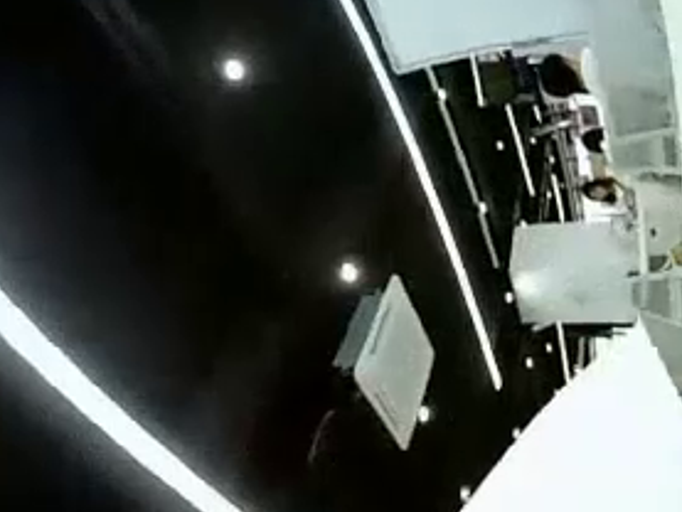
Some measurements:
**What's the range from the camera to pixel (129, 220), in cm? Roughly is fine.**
234 cm

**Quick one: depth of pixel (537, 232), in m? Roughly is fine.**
6.32 m

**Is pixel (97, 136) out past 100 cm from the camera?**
yep

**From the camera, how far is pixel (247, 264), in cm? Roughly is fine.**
292 cm

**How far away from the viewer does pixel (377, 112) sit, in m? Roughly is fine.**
4.21 m

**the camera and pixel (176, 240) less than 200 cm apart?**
nope

